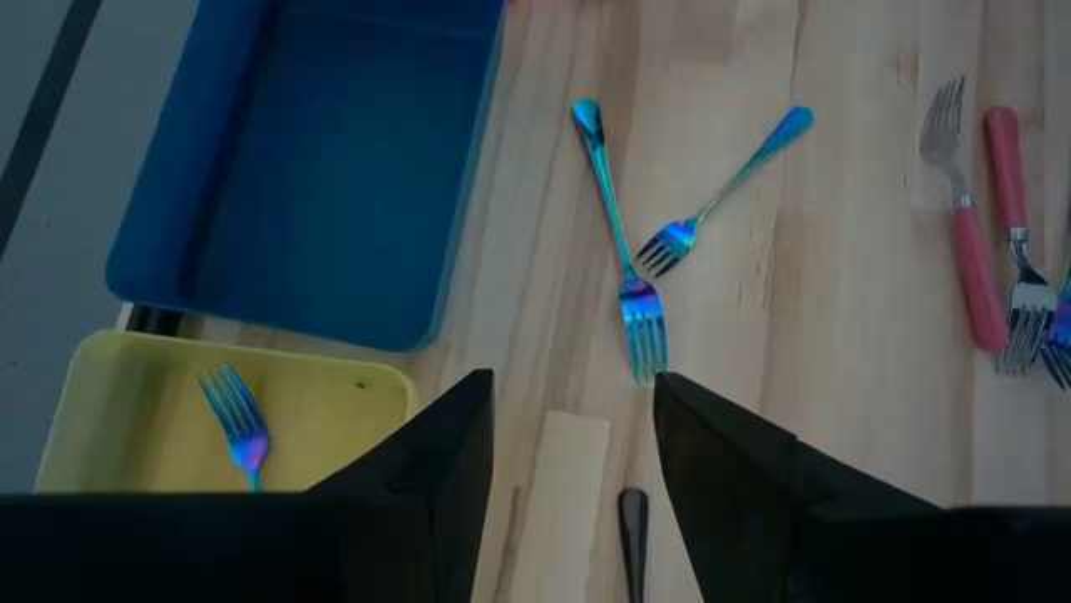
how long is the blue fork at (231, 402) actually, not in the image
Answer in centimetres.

My estimate is 6.8 centimetres.

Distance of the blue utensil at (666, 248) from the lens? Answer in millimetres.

It's about 365 millimetres away.

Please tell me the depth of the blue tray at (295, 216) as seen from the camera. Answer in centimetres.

That's 36.9 centimetres.

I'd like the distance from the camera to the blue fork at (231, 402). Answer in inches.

13.4 inches.

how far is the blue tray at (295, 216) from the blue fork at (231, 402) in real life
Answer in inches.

They're about 5.1 inches apart.

